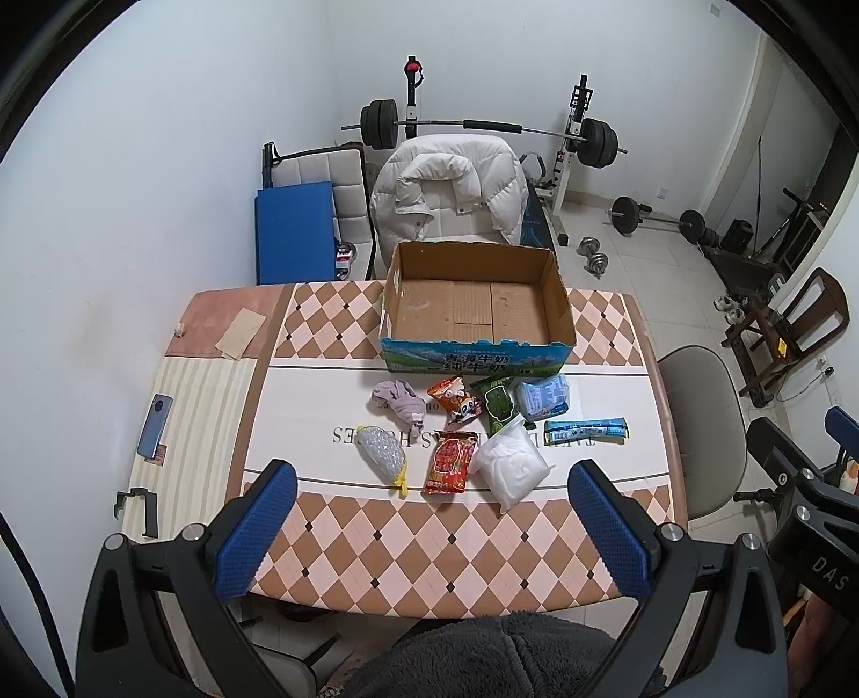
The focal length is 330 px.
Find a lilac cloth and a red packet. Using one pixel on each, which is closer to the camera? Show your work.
Lilac cloth: at (400, 403), depth ~ 59.3 cm
Red packet: at (449, 461), depth ~ 53.0 cm
Comparison: 53.0 < 59.3
Answer: red packet
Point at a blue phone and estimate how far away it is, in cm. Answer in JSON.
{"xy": [154, 426], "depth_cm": 57.7}
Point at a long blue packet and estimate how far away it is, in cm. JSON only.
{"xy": [584, 431], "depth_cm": 58.3}
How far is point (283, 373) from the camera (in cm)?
66.2
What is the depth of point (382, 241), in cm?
112.2
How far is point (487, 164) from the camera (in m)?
0.95
